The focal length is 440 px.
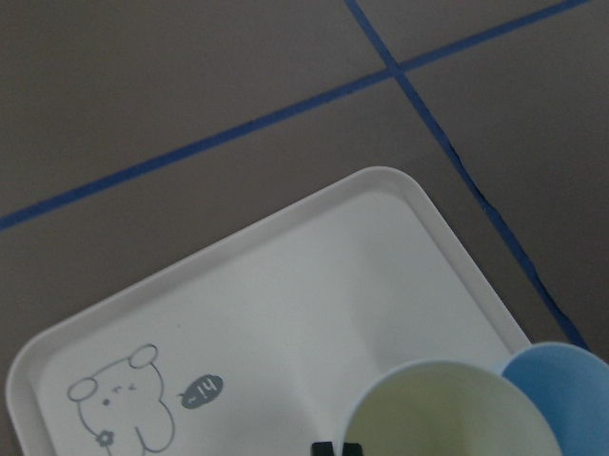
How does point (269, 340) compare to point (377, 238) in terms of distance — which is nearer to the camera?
point (269, 340)

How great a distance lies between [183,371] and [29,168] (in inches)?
7.67

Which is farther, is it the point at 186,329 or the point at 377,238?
the point at 377,238

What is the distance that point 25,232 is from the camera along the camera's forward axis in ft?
1.034

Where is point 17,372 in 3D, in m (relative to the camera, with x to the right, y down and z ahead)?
(-0.180, 0.089, 0.276)

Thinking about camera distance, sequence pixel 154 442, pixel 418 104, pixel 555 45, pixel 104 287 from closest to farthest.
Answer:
pixel 154 442, pixel 104 287, pixel 418 104, pixel 555 45

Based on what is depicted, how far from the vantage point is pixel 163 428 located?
0.900 feet

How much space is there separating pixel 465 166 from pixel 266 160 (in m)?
0.157

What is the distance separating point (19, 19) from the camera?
1.247 ft

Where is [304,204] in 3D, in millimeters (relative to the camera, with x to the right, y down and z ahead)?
(0, -19, 326)

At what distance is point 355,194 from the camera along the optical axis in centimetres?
33.5

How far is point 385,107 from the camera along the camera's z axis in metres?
0.367

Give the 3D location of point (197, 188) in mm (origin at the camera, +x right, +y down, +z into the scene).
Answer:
(-81, -32, 334)

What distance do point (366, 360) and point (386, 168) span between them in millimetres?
141

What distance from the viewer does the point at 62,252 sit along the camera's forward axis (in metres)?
0.312

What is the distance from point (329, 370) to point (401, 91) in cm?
23.5

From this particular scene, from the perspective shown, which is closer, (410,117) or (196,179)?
(196,179)

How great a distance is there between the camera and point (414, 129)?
361mm

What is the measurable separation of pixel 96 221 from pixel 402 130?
24.6 cm

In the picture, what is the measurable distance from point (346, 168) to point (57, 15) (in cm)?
28.7

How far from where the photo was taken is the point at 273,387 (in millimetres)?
286

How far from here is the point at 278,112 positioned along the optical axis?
361mm

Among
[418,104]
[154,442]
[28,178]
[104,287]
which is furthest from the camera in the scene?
[418,104]
